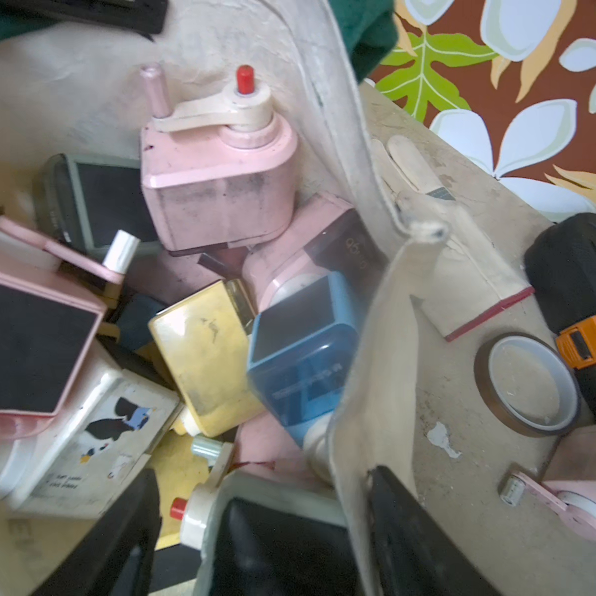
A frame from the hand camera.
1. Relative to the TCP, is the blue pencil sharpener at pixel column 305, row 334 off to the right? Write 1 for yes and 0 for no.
1
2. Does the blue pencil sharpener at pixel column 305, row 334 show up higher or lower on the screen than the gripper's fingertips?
Higher.
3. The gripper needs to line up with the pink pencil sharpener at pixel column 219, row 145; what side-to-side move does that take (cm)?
2.4 cm left.
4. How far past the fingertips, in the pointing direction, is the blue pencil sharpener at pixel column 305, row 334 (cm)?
6.5 cm.
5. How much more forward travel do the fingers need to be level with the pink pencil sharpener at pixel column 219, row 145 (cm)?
12.5 cm.
